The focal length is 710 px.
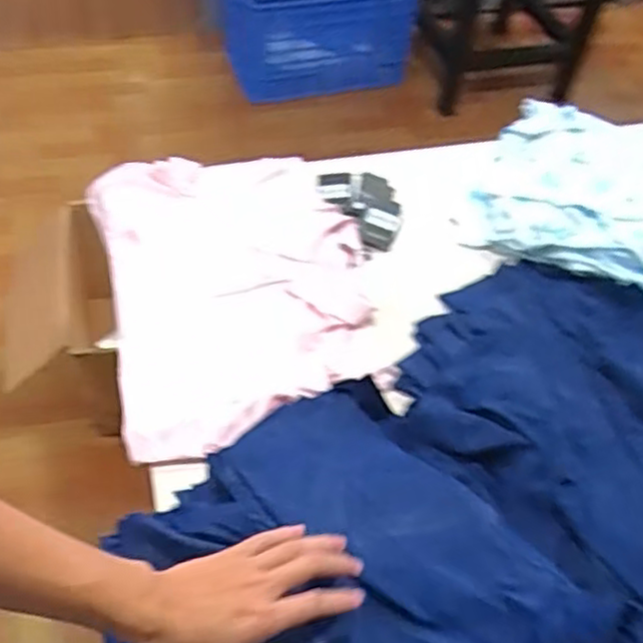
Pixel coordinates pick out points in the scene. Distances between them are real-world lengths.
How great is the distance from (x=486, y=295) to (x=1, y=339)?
4.209 ft

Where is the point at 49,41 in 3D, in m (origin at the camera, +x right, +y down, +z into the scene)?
(-0.994, -1.024, 2.516)

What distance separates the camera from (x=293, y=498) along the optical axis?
650mm

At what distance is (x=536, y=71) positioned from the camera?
229.4 cm

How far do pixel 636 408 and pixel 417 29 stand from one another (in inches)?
77.13

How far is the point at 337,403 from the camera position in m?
0.761

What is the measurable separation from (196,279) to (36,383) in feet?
2.647

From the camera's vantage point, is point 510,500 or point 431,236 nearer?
point 510,500

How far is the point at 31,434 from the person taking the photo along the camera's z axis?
1.581 metres

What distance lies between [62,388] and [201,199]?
74.8cm

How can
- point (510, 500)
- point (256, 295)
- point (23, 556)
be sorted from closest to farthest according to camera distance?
point (23, 556), point (510, 500), point (256, 295)

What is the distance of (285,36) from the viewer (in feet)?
7.523

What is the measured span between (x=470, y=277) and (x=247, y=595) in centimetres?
58.7

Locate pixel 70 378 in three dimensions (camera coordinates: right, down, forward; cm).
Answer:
(-55.3, 12.6, 152.2)

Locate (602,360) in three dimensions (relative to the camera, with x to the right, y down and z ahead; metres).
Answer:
(0.332, 0.047, 0.860)

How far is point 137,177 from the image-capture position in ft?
3.336

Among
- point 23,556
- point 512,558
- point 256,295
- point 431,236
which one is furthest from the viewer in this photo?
point 431,236

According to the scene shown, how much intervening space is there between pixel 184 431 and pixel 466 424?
1.007 feet

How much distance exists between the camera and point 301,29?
7.544 ft

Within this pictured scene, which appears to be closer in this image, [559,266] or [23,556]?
[23,556]

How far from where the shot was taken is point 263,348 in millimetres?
840

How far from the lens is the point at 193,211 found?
0.979m

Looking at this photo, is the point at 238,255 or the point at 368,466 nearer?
the point at 368,466
